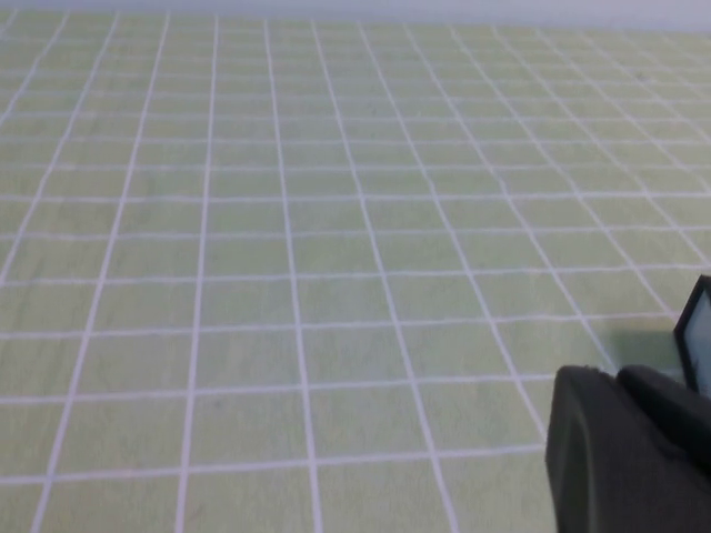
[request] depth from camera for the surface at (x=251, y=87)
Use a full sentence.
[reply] From where the picture was taken, the surface at (x=251, y=87) is about 55.5 cm away.
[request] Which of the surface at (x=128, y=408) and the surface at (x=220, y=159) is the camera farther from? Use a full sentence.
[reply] Between the surface at (x=220, y=159) and the surface at (x=128, y=408), the one that lies farther from the camera is the surface at (x=220, y=159).
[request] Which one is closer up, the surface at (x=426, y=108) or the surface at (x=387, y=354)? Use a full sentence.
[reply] Weighing the surface at (x=426, y=108) against the surface at (x=387, y=354) for camera distance, the nearer is the surface at (x=387, y=354).
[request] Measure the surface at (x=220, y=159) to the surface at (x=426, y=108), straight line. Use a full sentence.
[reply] The segment joining the surface at (x=220, y=159) and the surface at (x=426, y=108) has a length of 18.1 cm.
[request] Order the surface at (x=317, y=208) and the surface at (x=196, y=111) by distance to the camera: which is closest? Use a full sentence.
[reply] Of the surface at (x=317, y=208) and the surface at (x=196, y=111), nearest the camera position is the surface at (x=317, y=208).
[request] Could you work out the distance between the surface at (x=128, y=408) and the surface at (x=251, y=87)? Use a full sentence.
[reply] The surface at (x=251, y=87) lies at a distance from the surface at (x=128, y=408) of about 34.8 cm.
